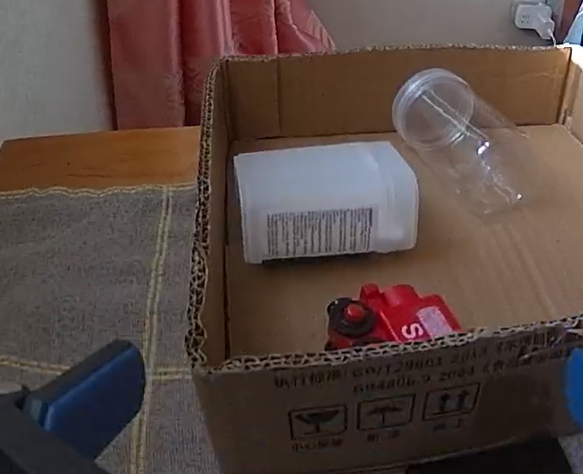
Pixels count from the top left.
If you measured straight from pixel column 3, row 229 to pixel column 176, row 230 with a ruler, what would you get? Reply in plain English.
The distance separating pixel column 3, row 229 and pixel column 176, row 230 is roughly 11.0 cm.
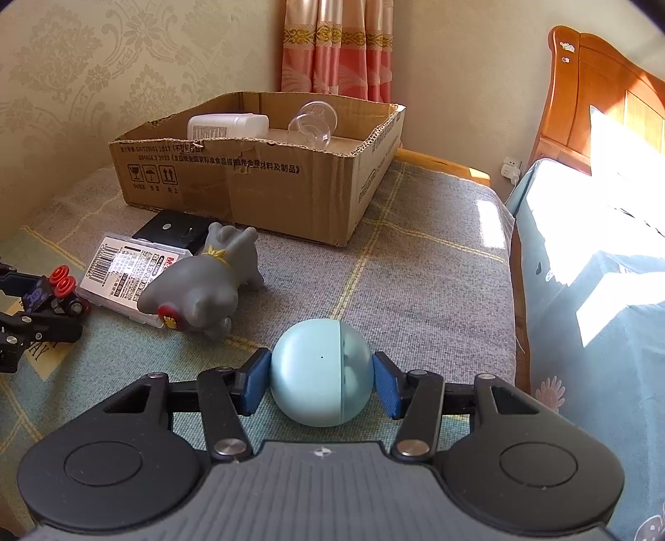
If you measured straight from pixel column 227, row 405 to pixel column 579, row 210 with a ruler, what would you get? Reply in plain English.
The distance separating pixel column 227, row 405 and pixel column 579, row 210 is roughly 93.9 cm.
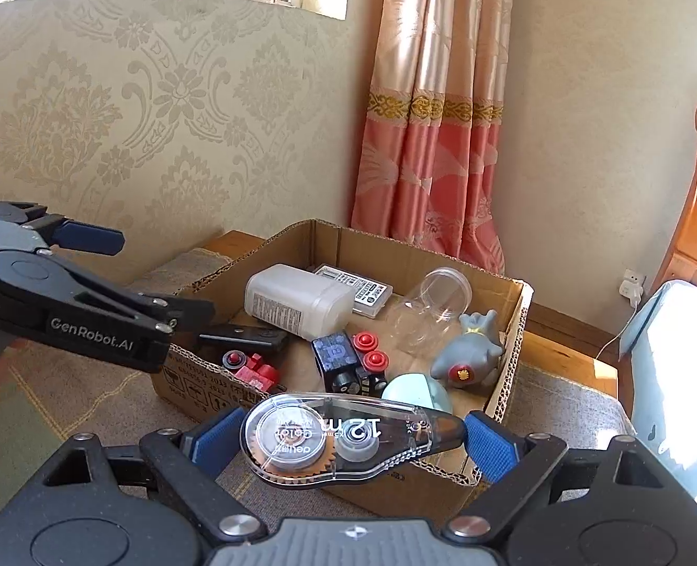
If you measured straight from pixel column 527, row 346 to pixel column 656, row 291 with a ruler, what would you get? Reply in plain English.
The distance separating pixel column 527, row 346 and pixel column 656, row 291 is roughly 92.9 cm.
